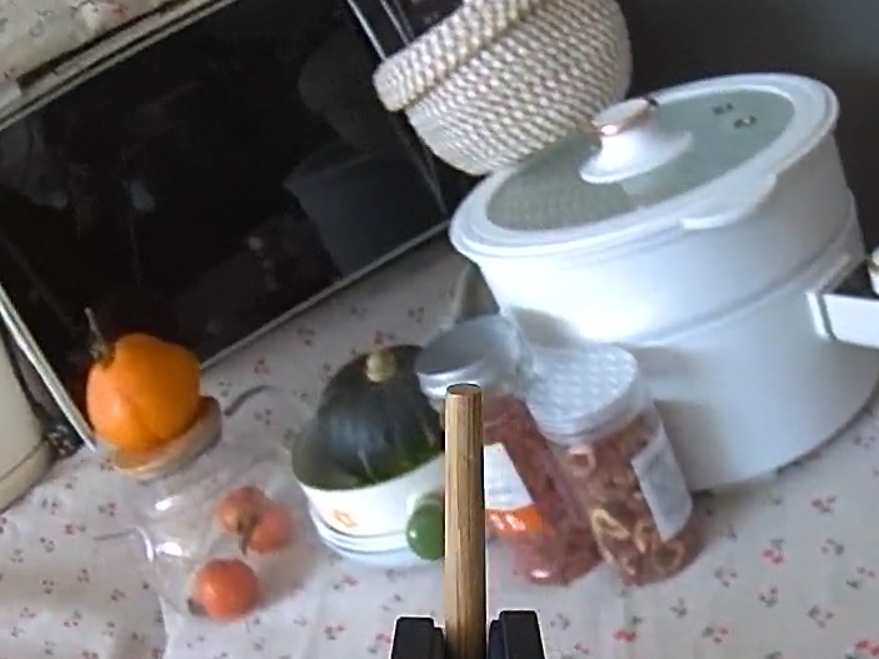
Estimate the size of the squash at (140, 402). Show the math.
Physical size ~ 7.9 cm
Edges: (134, 454), (150, 335)
Size in pixels = sqrt((150 - 134)**2 + (454 - 335)**2) = 120 px
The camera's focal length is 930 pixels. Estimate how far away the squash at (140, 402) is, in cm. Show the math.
Distance = focal length * physical size / size in pixels = 930 * 7.9 / 120 = 61.2 cm
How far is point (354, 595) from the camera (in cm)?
59.1
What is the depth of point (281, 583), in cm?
63.5
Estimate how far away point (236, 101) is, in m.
0.672
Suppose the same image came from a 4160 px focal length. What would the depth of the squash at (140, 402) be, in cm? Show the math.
Distance = focal length * physical size / size in pixels = 4160 * 7.9 / 120 = 273.9 cm
